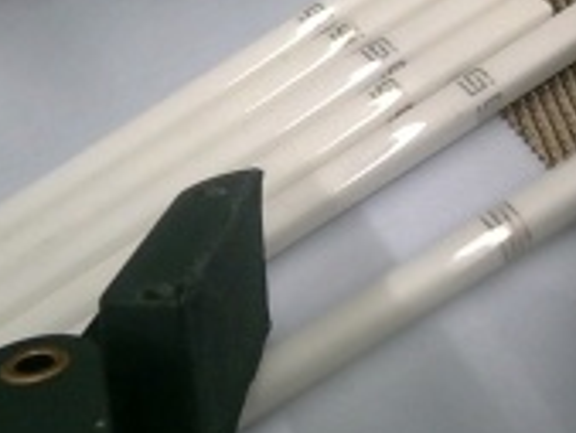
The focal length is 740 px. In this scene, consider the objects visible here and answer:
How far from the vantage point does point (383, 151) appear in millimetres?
116

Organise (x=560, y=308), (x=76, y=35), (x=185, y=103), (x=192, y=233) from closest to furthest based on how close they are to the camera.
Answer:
(x=192, y=233), (x=560, y=308), (x=185, y=103), (x=76, y=35)

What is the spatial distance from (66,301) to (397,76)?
6.2 centimetres

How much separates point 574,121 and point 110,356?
3.32 inches

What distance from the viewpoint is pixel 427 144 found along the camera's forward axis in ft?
0.383

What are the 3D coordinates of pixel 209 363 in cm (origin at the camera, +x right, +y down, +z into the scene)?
(-0.7, 1.4, 7.3)

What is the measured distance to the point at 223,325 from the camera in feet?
0.255

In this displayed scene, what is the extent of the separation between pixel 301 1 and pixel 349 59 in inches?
0.97

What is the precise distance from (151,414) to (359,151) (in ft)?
0.191

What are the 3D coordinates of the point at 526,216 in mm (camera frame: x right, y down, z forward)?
(36, 0, 108)

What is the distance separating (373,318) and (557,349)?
27 mm

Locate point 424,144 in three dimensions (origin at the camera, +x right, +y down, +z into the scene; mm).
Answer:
(22, -11, 116)

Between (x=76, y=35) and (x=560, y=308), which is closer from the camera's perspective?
(x=560, y=308)

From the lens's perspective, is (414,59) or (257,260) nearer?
(257,260)

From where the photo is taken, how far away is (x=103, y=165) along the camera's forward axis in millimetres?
125

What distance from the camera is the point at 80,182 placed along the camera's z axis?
0.124m

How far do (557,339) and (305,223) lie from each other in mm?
41

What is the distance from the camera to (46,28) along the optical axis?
0.151 metres

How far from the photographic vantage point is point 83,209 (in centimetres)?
12.1

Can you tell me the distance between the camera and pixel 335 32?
0.416ft

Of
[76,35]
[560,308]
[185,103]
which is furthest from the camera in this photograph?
[76,35]

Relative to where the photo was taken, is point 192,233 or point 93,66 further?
point 93,66

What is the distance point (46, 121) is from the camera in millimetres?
139
